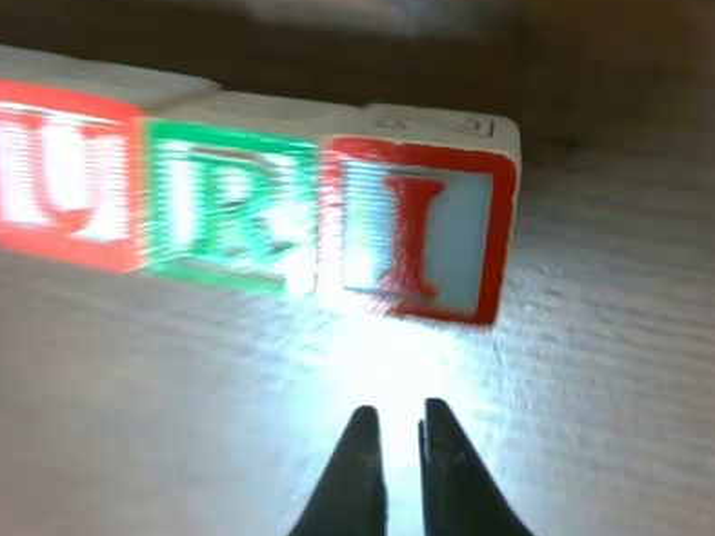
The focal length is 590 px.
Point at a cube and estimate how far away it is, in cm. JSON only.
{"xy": [421, 166], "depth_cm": 8.6}
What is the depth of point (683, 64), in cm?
10.2
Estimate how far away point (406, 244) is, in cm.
9.1
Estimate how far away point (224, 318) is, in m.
0.14
